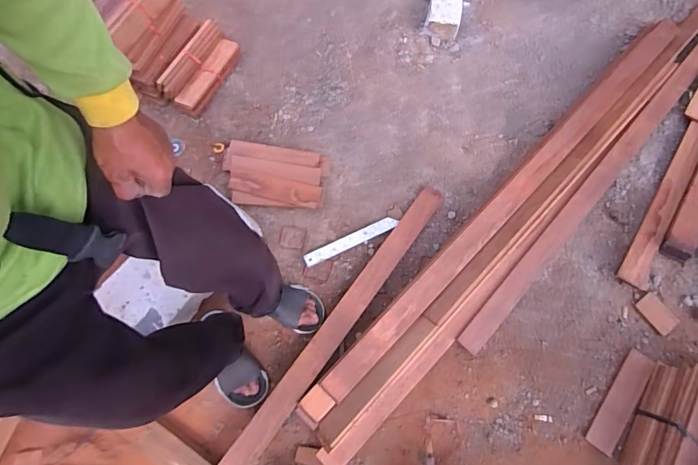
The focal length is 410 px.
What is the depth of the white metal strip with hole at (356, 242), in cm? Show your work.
Opposite edges: (304, 263), (398, 220)
Actual span ≈ 28.5 cm
Span in the image = √((398 − 304)² + (263 − 220)²) = 103 px
Depth = focal length × actual span ÷ span in the image = 410 × 28.5 ÷ 103 = 113.4 cm
